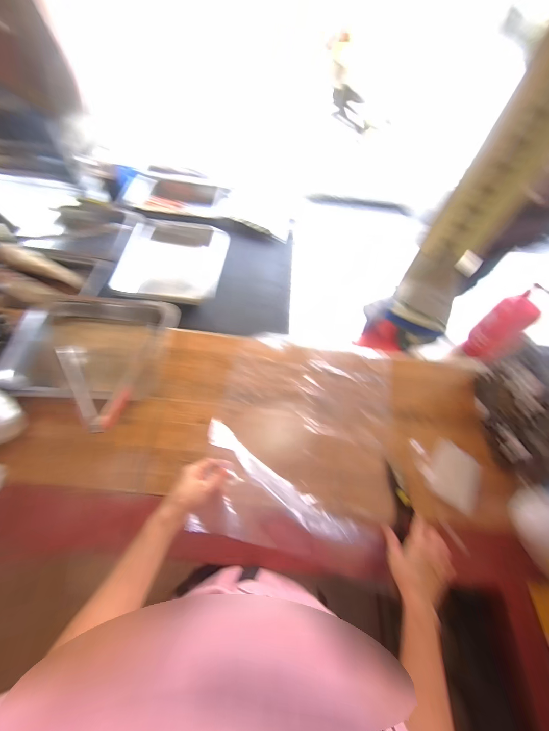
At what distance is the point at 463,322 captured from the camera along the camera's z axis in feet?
5.962

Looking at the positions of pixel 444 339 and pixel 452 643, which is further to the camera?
pixel 444 339

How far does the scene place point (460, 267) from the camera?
1588 mm

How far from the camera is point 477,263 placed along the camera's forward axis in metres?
1.530

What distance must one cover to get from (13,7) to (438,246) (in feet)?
4.990

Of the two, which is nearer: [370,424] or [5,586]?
[370,424]

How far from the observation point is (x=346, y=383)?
71.9 centimetres

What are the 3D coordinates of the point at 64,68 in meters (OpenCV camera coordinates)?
(-0.717, -1.015, 0.976)

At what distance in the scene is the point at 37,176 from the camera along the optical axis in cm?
113.1

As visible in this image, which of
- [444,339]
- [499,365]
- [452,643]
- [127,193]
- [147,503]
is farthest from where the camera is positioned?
[444,339]

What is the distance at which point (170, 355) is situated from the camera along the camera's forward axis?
2.229ft

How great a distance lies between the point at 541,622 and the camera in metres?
0.507

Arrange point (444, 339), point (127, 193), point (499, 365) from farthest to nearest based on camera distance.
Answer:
point (444, 339) > point (127, 193) > point (499, 365)

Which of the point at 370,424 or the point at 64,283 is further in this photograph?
the point at 64,283

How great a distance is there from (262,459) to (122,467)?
11.17 inches

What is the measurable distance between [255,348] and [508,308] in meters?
1.601

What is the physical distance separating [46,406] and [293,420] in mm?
554

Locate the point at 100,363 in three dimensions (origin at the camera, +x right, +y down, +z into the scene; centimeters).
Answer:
(-44.3, -0.6, 72.7)

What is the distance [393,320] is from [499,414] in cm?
66.8

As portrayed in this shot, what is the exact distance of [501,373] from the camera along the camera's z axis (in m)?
0.653

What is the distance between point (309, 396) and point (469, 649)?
2.969ft

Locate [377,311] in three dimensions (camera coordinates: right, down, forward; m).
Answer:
(0.473, -0.248, 1.316)

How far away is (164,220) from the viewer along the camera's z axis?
106.9 centimetres
